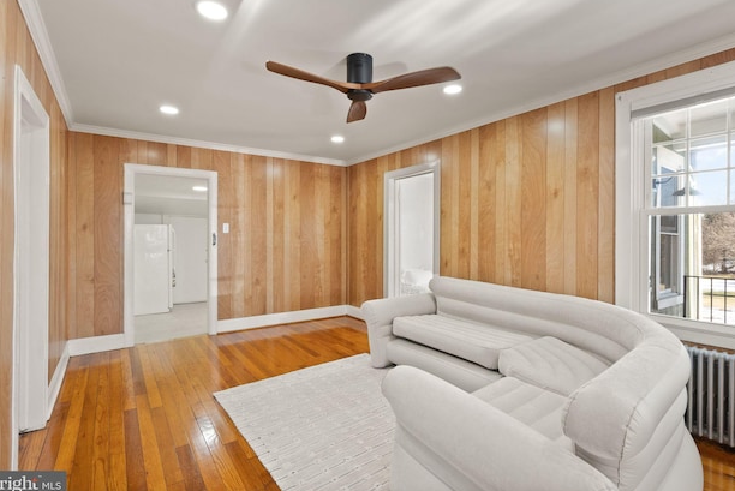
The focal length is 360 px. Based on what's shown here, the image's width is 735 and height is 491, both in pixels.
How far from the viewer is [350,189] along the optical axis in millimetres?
5794

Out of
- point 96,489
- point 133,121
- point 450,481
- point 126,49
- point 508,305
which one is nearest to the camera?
point 450,481

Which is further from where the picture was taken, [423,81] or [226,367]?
[226,367]

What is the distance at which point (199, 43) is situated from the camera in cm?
227

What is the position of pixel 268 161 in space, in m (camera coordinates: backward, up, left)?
(-5.10, 1.21, 1.42)

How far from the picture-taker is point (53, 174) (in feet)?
9.00

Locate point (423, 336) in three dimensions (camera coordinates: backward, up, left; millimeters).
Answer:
(-3014, -767, -470)

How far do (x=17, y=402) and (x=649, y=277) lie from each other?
3.96 metres

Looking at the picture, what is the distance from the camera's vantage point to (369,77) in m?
2.43

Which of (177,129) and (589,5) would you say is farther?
(177,129)

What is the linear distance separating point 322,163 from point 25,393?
4228mm

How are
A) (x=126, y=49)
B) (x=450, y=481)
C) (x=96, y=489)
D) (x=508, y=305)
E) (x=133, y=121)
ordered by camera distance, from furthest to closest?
(x=133, y=121), (x=508, y=305), (x=126, y=49), (x=96, y=489), (x=450, y=481)

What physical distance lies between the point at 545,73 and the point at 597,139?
2.25 feet

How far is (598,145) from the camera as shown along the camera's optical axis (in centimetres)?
282

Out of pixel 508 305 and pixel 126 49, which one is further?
pixel 508 305

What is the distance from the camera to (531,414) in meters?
1.66

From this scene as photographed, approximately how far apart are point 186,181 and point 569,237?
16.5 feet

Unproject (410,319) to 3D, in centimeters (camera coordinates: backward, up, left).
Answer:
(-330, -68, -39)

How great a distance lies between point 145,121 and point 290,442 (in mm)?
3553

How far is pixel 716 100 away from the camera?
2266 mm

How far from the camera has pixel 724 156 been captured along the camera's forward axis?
233 centimetres

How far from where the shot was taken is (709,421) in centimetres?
222

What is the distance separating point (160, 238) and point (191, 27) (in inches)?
205
